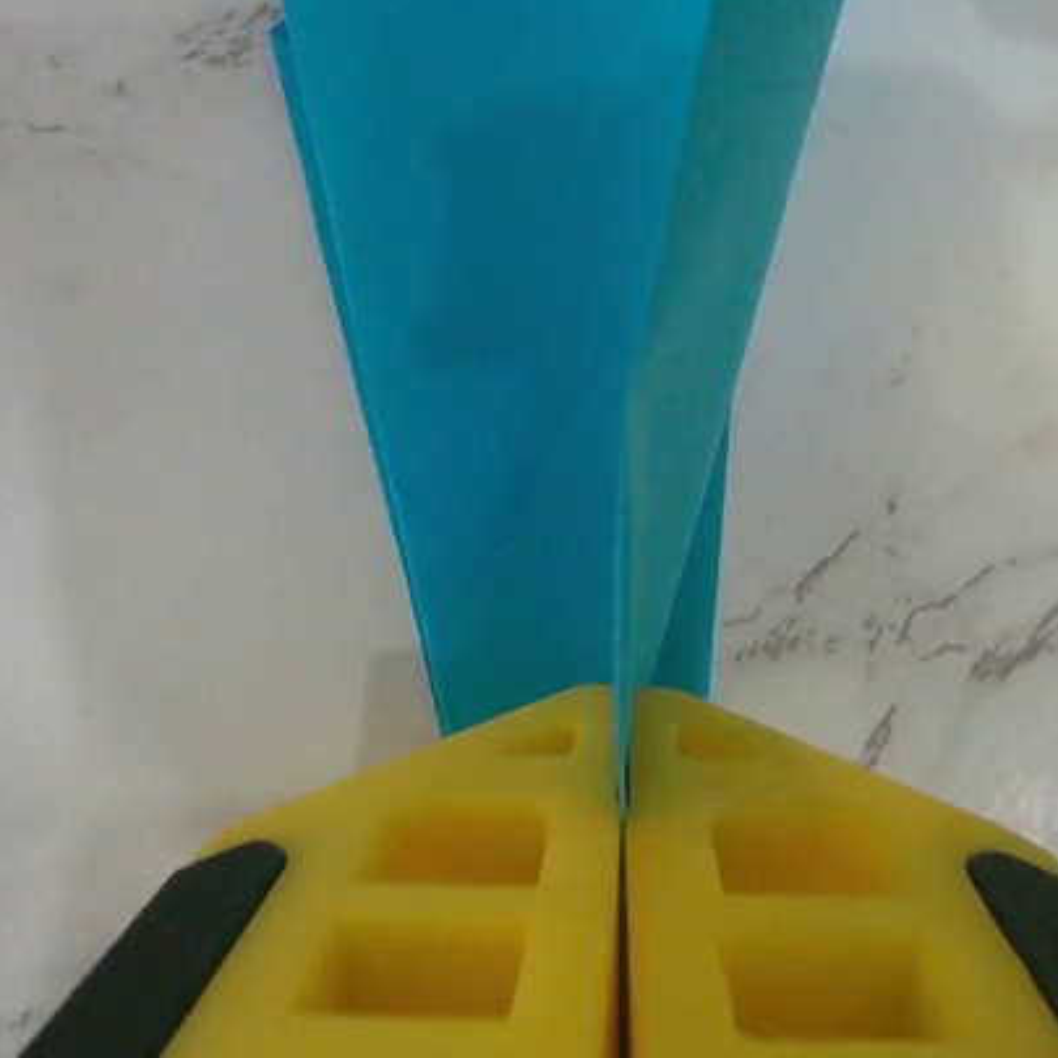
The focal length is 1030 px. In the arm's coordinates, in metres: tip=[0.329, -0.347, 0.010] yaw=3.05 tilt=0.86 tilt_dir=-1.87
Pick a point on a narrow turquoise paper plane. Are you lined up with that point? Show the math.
Narrow turquoise paper plane: pixel (562, 11)
Going straight down, the gripper lands at: (624, 745)
Offset right in the image: about -0.008 m
Offset up in the image: about 0.083 m
Image right, in the arm's axes = (cos(yaw), sin(yaw)) = (cos(3.05), sin(3.05)) = (-0.996, 0.091)
Image up, in the arm's axes = (-sin(yaw), cos(yaw)) = (-0.091, -0.996)
Move = offset right * image right + offset up * image up = -0.008 * (-0.996, 0.091) + 0.083 * (-0.091, -0.996) = (0.000, -0.083) m
New position = tip + move = (0.329, -0.347) + (0.000, -0.083) = (0.329, -0.430) m
Length of the move = sqrt(0.000^2 + (-0.083)^2) = 0.083 m
Lined up (within 0.02 m)? 0.083 >= 0.02, so no
